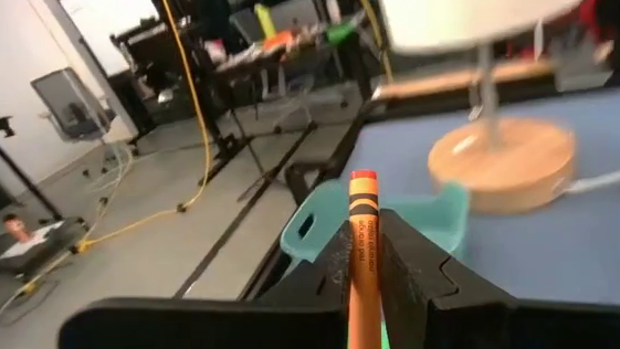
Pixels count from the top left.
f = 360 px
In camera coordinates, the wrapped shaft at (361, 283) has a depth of 8.9 cm.
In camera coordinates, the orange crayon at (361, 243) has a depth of 9.4 cm.
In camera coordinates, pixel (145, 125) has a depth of 442.9 cm.
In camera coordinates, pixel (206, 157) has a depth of 323.6 cm.
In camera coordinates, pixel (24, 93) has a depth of 383.6 cm.
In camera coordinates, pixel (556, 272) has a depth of 26.7 cm.
